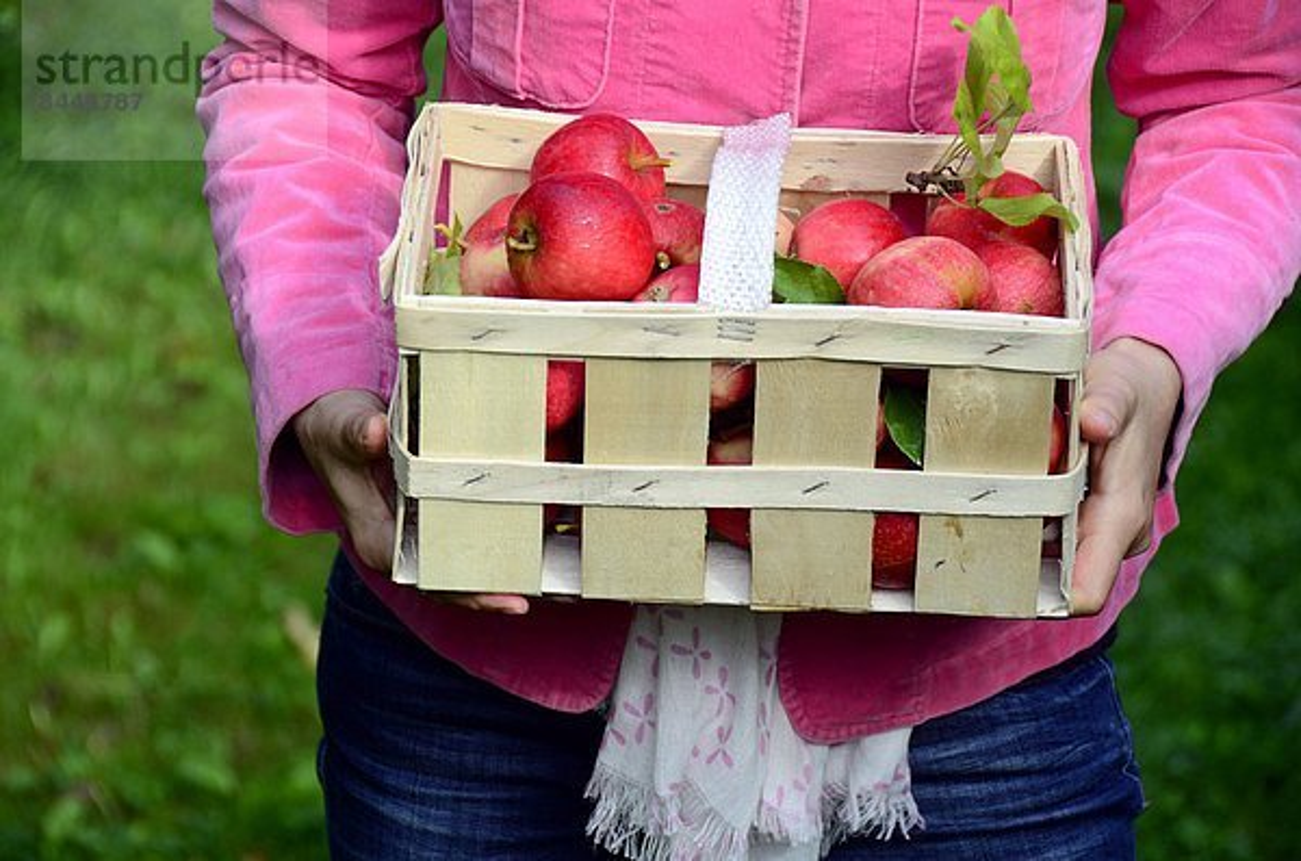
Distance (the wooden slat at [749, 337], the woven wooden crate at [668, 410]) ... 0.05 m
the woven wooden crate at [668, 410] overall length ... 0.32 m
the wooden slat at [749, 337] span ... 0.31 m
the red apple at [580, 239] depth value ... 1.53 m
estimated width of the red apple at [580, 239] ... 0.07 m
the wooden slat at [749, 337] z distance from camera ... 1.50 m
